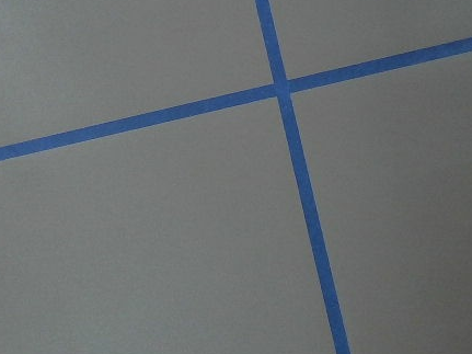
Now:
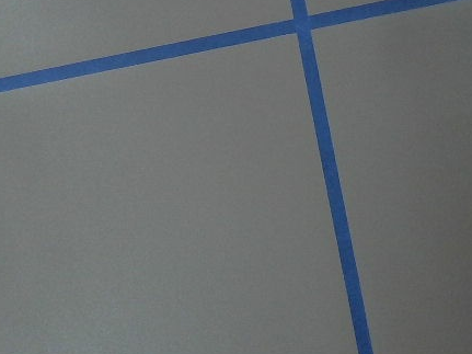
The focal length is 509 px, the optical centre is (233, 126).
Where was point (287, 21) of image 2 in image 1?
[267, 85]
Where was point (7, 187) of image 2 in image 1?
[6, 252]
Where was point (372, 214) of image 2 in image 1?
[356, 268]
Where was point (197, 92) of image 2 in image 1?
[185, 156]
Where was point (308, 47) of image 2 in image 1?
[288, 110]
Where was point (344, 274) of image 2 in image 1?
[331, 327]
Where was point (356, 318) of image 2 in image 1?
out of view
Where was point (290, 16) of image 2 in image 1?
[270, 81]
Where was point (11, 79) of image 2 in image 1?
[8, 148]
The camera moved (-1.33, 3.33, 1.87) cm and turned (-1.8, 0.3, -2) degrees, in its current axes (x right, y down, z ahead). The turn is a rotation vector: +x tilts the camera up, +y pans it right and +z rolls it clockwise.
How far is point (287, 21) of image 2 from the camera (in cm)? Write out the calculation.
Same point in image 1: (267, 85)
Lens distortion: small
Without the rotation = (267, 85) rotated by (1.8, -0.3, 2) degrees = (266, 70)
Parallax in y = 70 - 21 = 49 px
Pixels from centre = 70 - 126 = -56 px
Depth = (focal length * move down - pixels from centre * move ahead) / parallax = (509 * 3.33 - (-56) * 1.87) / 49 = (1694.97 - (-104.72)) / 49 = 1799.69 / 49 = 36.7 cm
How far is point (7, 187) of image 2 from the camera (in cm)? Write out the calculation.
Same point in image 1: (6, 252)
Lens distortion: small
Without the rotation = (6, 252) rotated by (1.8, -0.3, 2) degrees = (0, 227)
Parallax in y = 227 - 187 = 40 px
Pixels from centre = 227 - 126 = 101 px
Depth = (focal length * move down - pixels from centre * move ahead) / parallax = (509 * 3.33 - 101 * 1.87) / 40 = (1694.97 - 188.87) / 40 = 1506.1 / 40 = 37.7 cm
